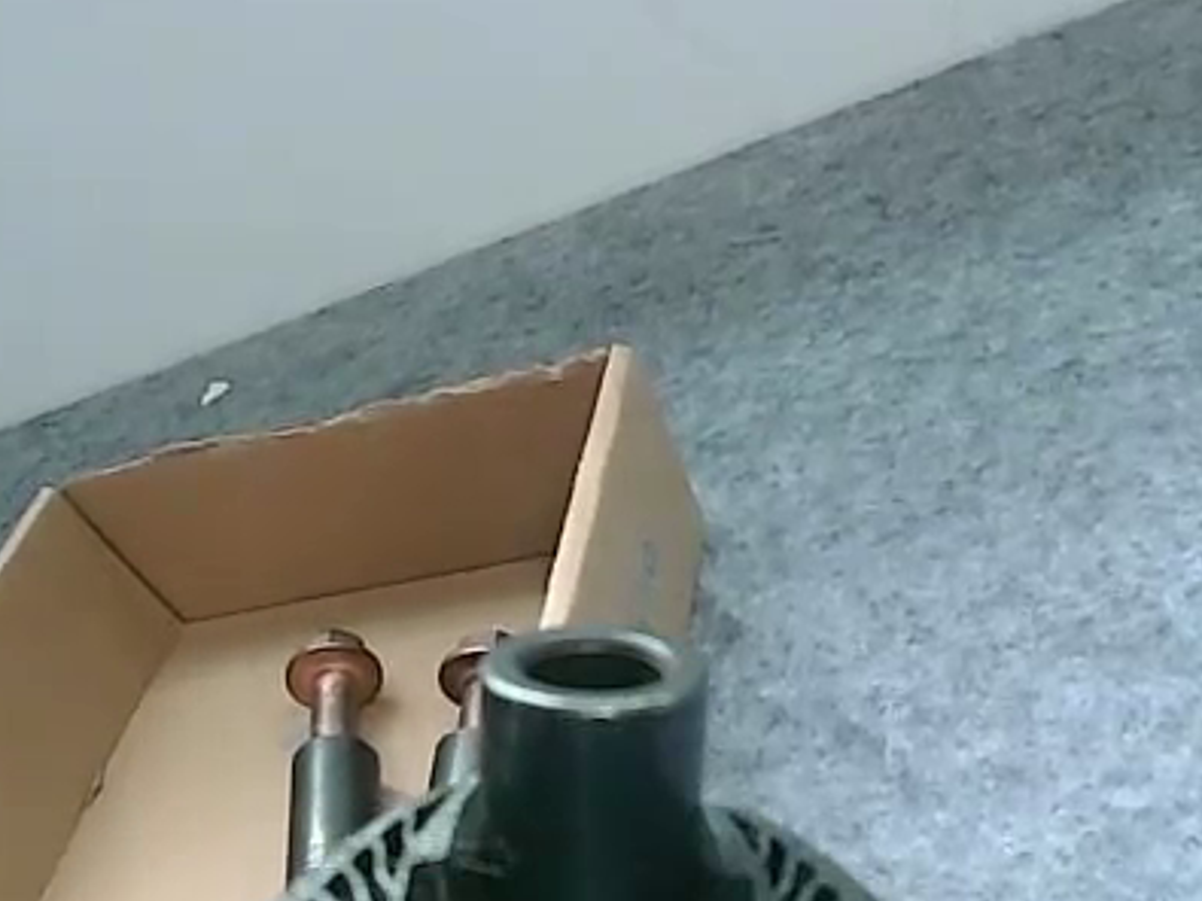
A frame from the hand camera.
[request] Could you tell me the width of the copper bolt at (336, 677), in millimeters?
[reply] 18 millimeters.
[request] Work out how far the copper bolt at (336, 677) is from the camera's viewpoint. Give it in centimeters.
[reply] 30 centimeters.
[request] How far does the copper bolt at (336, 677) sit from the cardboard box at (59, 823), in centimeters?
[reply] 8 centimeters.
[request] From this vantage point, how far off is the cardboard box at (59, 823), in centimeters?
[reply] 31 centimeters.
